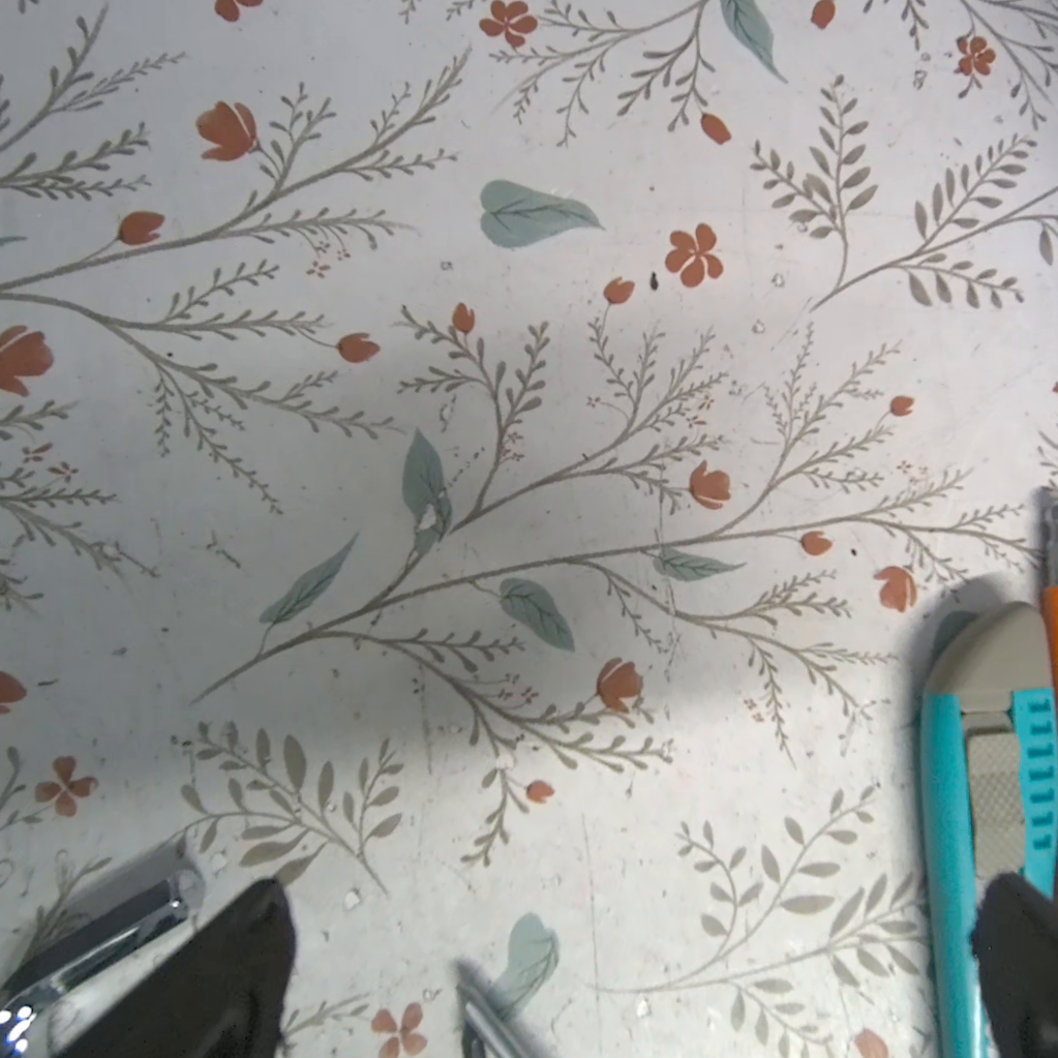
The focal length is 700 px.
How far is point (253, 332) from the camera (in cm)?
17.8
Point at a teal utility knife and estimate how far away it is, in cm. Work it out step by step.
Location: (988, 693)
Edge pixels: (925, 873), (1054, 869)
Size in the image = √((1054 − 925)² + (873 − 869)²) = 129 px
Actual size ≈ 3.0 cm
Depth = focal length × actual size ÷ size in the image = 700 × 3.0 ÷ 129 = 16.3 cm
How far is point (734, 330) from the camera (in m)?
0.191
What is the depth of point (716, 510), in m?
0.184
